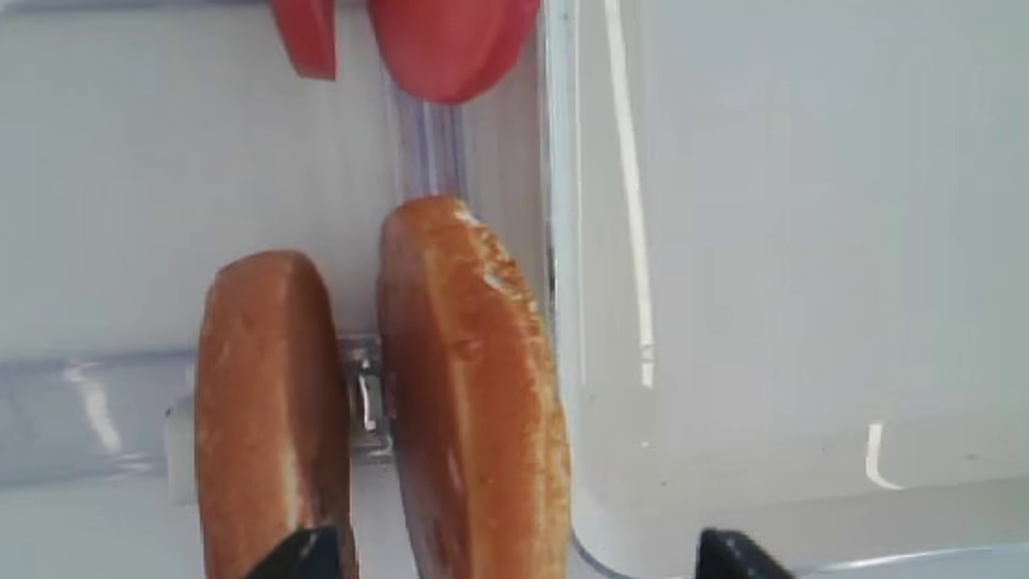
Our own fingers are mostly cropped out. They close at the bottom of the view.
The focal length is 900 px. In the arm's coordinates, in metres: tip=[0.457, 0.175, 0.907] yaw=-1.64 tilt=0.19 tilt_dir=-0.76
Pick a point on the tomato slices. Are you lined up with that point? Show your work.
Tomato slices: at (452, 10)
Where the gripper would land: (497, 493)
Gap right in the picture ≈ -0.002 m
Gap up in the picture ≈ 0.079 m
Picture right, in the arm's axes = (cos(yaw), sin(yaw)) = (cos(-1.64), sin(-1.64)) = (-0.069, -0.998)
Picture up, in the arm's axes = (-sin(yaw), cos(yaw)) = (0.998, -0.069)
Move = gap right * picture right + gap up * picture up = -0.002 * (-0.069, -0.998) + 0.079 * (0.998, -0.069) = (0.079, -0.003) m
New position = tip + move = (0.457, 0.175) + (0.079, -0.003) = (0.536, 0.172) m
Length of the move = sqrt(0.079^2 + (-0.003)^2) = 0.079 m
Lined up (within 0.02 m)? 0.079 >= 0.02, so no
